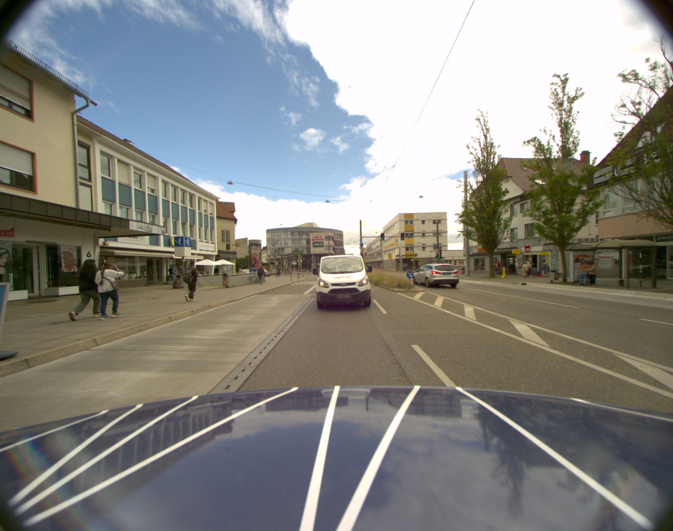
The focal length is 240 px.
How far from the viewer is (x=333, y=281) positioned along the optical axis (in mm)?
8157

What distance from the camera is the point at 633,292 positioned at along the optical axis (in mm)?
12158

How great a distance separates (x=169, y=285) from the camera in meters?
21.1

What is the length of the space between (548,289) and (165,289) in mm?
26504

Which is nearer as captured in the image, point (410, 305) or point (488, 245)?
point (410, 305)

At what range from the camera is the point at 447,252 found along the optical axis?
187ft

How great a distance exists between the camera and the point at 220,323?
7.01 meters

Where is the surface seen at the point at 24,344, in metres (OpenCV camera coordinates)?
(-6.36, 1.55, 4.79)

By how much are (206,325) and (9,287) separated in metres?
9.36

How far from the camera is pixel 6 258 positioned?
881 cm

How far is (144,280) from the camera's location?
61.9 feet

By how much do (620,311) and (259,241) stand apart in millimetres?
26900

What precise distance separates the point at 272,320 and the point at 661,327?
394 inches

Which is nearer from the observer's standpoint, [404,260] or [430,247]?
[430,247]

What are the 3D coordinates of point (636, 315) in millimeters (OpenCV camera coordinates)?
(8859, 1405, 7009)

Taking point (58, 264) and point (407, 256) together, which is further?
point (407, 256)

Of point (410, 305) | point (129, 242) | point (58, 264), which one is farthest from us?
point (129, 242)

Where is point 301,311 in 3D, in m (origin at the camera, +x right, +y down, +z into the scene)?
(-1.39, 1.65, 9.08)

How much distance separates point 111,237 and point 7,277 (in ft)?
21.0

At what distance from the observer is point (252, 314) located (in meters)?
8.50

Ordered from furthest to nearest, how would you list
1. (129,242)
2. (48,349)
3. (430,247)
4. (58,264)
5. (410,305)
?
(430,247)
(129,242)
(58,264)
(410,305)
(48,349)

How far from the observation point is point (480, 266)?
3474cm

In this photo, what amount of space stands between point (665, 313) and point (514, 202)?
84.7ft
